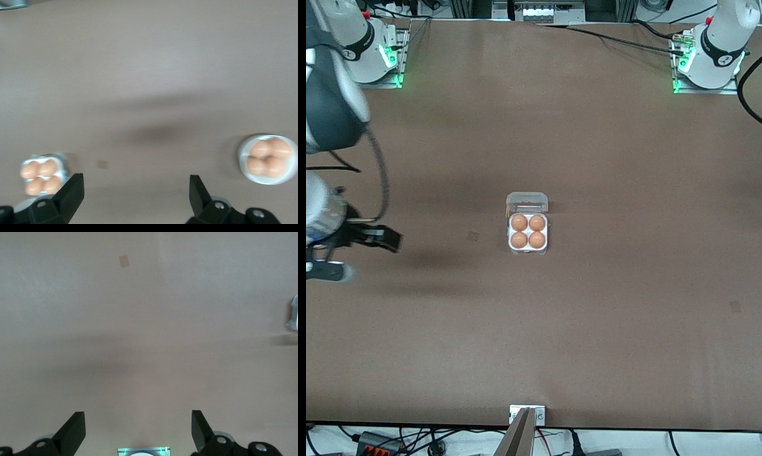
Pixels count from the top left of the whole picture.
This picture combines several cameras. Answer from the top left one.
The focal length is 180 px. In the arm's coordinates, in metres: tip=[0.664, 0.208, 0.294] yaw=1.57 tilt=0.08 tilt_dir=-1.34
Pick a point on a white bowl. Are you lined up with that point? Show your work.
White bowl: pixel (268, 160)
Spot straight below the gripper: (154, 120)
Offset right in the image: about 0.268 m
Offset up in the image: about -0.089 m
Image right, in the arm's axes = (cos(yaw), sin(yaw)) = (cos(1.57), sin(1.57)) = (0.001, 1.000)
Image up, in the arm's axes = (-sin(yaw), cos(yaw)) = (-1.000, 0.001)
Move = offset right * image right + offset up * image up = 0.268 * (0.001, 1.000) + (-0.089) * (-1.000, 0.001) = (0.089, 0.268) m
Goal = tip + move = (0.664, 0.208) + (0.089, 0.268) = (0.753, 0.476) m
Distance to move = sqrt(0.089^2 + 0.268^2) = 0.282 m
Lined up (within 0.02 m)? 0.282 >= 0.02, so no
